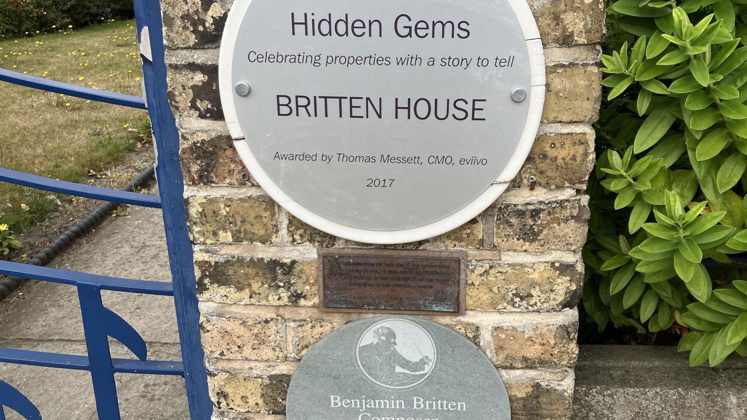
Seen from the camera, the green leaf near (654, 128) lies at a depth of 94.8 cm.
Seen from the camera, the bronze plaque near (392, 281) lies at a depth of 97.4 cm.
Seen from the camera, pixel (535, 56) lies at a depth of 86.3 cm.
